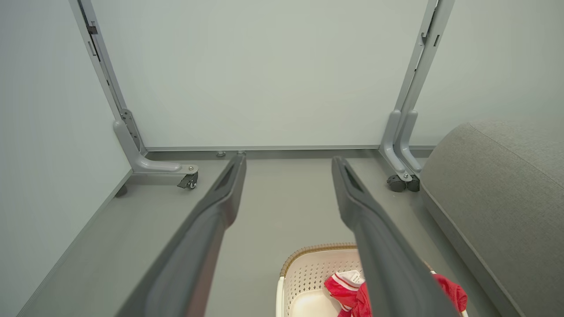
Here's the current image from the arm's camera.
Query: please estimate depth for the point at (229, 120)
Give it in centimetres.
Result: It's 77.8 cm away.
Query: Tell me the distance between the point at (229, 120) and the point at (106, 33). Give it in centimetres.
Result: My estimate is 43.1 cm.
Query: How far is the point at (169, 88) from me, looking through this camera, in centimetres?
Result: Somewhere near 69.5 cm.
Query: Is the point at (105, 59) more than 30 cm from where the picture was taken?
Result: yes
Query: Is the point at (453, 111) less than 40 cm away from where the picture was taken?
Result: no
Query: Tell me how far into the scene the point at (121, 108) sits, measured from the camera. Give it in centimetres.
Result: Looks like 70.6 cm.
